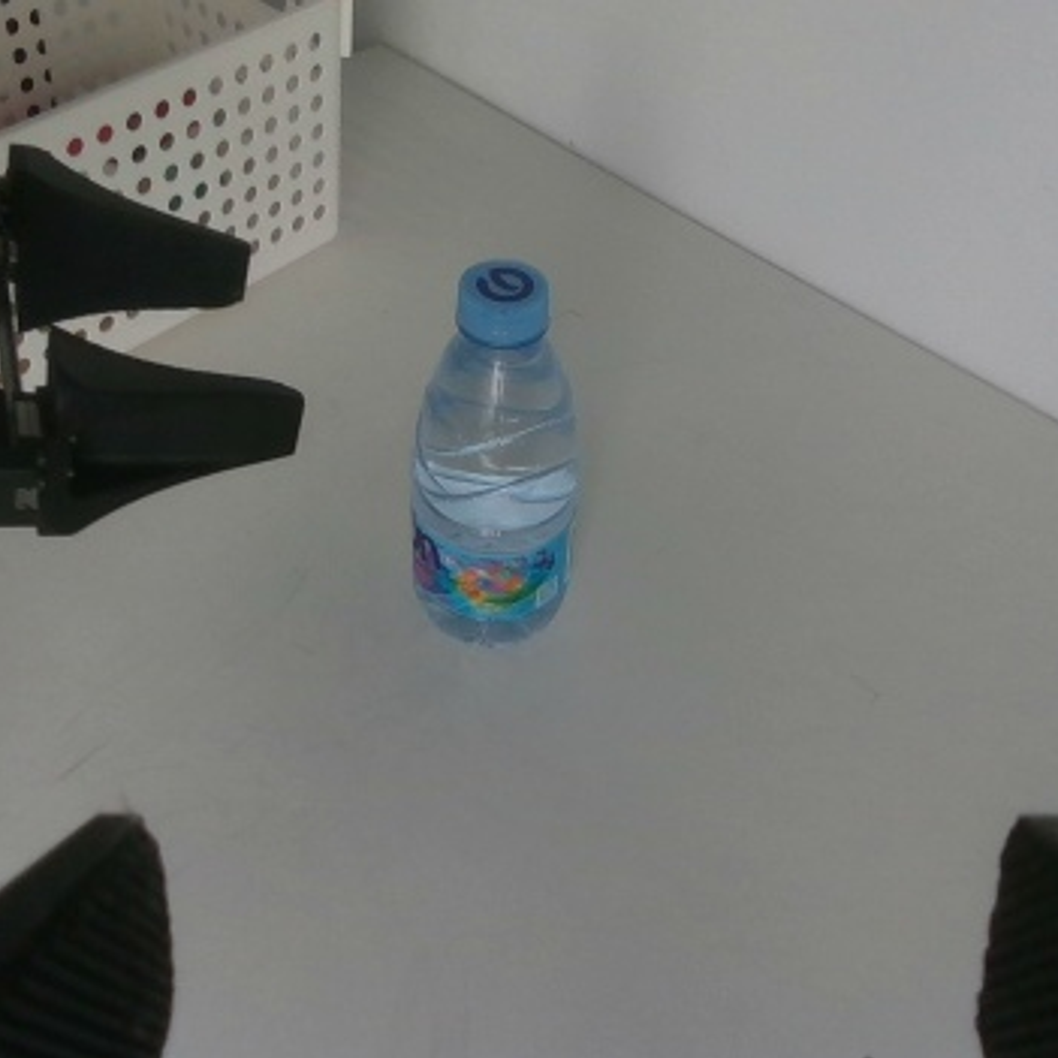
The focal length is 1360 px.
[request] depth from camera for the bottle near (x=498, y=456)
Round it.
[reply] Around 47 cm.
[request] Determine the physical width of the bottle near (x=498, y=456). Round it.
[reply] That'd be about 6 cm.
